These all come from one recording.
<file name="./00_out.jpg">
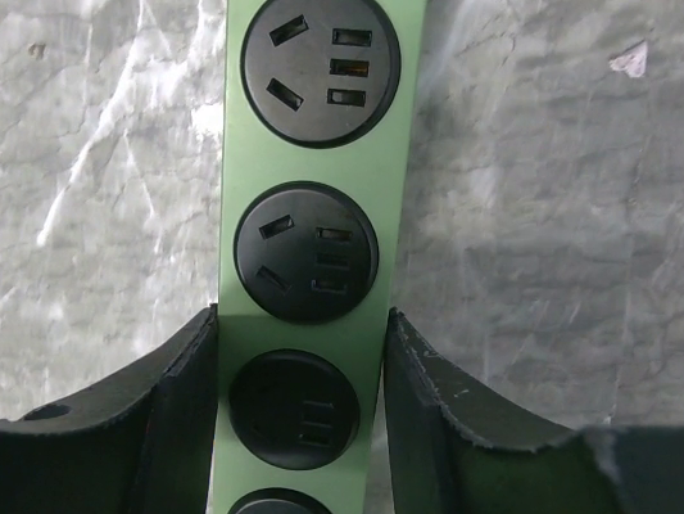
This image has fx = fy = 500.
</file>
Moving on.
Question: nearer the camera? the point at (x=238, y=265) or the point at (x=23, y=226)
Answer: the point at (x=238, y=265)

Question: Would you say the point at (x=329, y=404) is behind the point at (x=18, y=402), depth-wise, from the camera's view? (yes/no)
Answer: no

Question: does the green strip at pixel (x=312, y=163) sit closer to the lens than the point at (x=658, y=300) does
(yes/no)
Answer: yes

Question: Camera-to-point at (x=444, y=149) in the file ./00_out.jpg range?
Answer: roughly 5.6 in

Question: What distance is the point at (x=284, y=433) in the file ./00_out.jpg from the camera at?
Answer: roughly 5.2 in

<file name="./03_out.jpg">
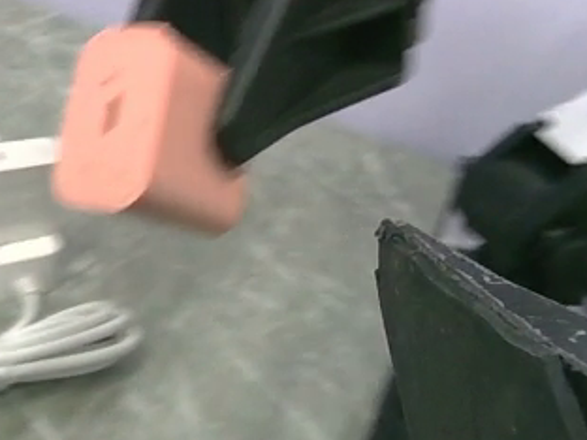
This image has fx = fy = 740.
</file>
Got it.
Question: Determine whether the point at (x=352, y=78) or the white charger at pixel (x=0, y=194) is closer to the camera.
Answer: the point at (x=352, y=78)

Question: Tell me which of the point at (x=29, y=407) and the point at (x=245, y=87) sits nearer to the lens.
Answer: the point at (x=245, y=87)

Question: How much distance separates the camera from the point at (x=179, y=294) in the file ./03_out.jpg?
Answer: roughly 19.4 in

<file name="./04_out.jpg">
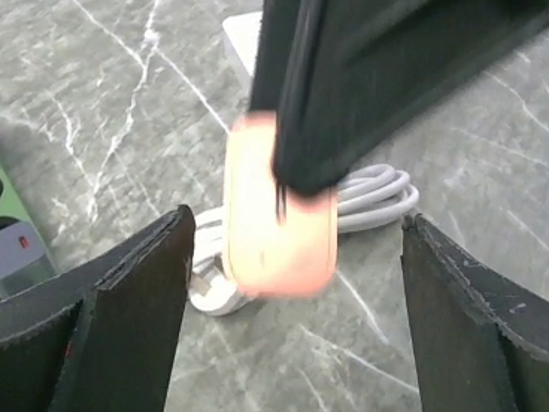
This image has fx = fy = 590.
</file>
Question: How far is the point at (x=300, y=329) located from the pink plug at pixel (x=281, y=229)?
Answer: roughly 8.3 in

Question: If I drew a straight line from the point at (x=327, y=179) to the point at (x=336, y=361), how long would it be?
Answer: roughly 8.3 in

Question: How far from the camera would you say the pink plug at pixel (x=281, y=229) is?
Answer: roughly 5.3 in

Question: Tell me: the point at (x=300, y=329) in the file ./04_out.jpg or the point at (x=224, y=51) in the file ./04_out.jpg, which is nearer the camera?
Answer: the point at (x=300, y=329) in the file ./04_out.jpg

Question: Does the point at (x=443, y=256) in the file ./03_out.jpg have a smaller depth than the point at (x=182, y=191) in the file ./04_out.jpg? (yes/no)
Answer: yes

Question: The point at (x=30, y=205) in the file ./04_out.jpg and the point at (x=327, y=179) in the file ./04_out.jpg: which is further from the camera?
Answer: the point at (x=30, y=205) in the file ./04_out.jpg

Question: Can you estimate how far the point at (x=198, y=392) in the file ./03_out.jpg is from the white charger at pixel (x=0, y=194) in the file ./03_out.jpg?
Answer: roughly 6.3 in

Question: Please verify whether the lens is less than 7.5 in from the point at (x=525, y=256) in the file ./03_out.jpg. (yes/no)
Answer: no

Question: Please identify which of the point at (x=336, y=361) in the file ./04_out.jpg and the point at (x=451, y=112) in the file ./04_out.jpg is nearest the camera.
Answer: the point at (x=336, y=361) in the file ./04_out.jpg

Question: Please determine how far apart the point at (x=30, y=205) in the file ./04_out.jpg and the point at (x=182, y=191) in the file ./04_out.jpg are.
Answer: roughly 3.9 in

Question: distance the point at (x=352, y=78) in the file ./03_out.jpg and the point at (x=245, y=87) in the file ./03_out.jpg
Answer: roughly 2.1 in

